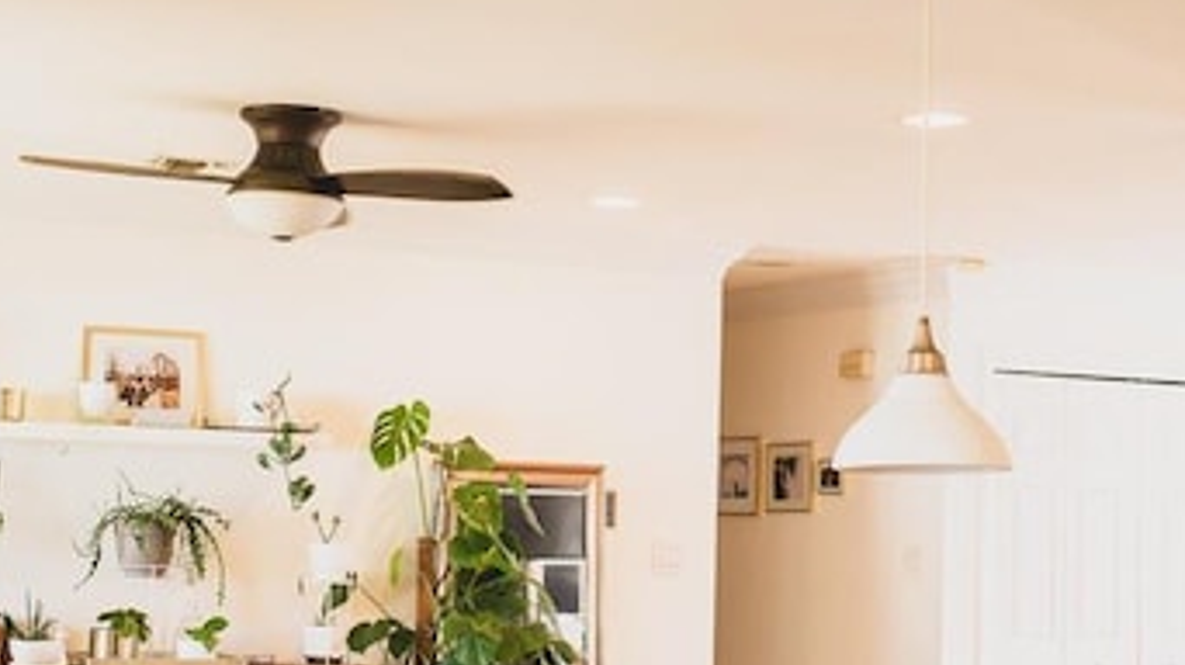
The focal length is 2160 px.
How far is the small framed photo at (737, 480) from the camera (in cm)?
964.8
